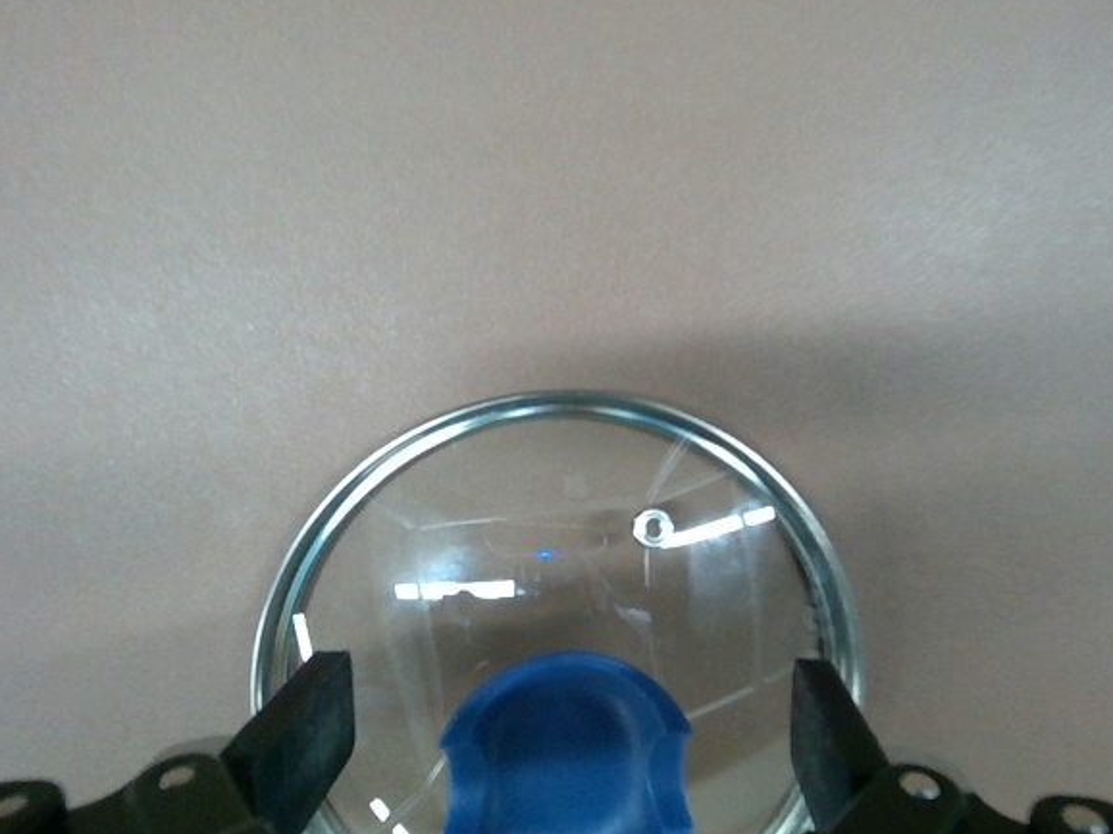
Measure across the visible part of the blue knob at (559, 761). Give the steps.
Actual size ≈ 5.4 cm
Edges: (447, 761), (684, 761)
Size in pixels = 684 − 447 = 237 px
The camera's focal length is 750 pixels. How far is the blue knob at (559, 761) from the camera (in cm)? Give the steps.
Depth = focal length × actual size / size in pixels = 750 × 5.4 / 237 = 17.1 cm
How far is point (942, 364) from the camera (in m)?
0.222
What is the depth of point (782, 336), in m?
0.217
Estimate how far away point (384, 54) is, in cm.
20.1
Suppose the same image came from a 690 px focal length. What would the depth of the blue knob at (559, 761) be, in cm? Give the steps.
Depth = focal length × actual size / size in pixels = 690 × 5.4 / 237 = 15.7 cm
